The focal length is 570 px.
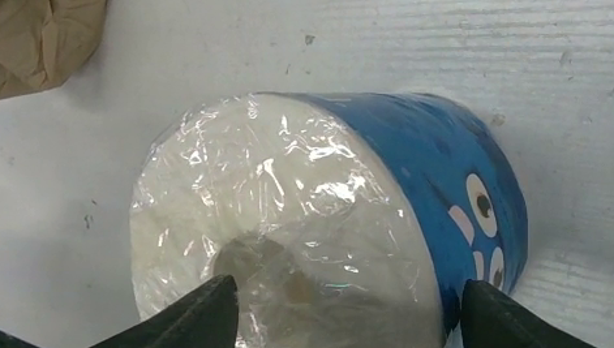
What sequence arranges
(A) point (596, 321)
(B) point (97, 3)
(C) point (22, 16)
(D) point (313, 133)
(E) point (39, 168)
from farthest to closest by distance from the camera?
1. (E) point (39, 168)
2. (B) point (97, 3)
3. (C) point (22, 16)
4. (A) point (596, 321)
5. (D) point (313, 133)

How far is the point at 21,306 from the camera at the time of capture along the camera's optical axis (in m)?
0.435

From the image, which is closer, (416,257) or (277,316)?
(416,257)

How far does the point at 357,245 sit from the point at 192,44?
199 millimetres

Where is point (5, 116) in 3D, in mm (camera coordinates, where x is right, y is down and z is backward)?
(-203, -38, -407)

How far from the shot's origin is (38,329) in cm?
42.6

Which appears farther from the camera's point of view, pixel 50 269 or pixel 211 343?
pixel 50 269

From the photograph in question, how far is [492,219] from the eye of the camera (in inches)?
6.90

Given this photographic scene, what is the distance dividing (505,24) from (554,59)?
2.3cm

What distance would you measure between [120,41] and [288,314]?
23.5cm

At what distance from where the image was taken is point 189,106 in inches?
12.23

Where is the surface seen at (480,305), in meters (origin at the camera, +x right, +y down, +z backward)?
(0.038, 0.029, -0.121)

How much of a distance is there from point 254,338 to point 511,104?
13.2 cm

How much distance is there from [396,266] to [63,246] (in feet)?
1.053

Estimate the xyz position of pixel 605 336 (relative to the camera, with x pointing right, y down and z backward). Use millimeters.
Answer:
(116, 63, -205)

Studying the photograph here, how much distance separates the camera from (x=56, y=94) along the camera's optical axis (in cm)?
37.2

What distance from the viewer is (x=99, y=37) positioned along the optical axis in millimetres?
341

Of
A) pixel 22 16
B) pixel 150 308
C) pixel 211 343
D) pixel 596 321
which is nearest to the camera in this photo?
pixel 211 343

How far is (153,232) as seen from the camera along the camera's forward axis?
18.0cm

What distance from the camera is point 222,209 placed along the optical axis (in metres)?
0.161

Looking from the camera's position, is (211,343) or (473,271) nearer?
(211,343)

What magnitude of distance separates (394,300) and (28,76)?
0.843ft

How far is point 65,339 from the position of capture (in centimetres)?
40.8
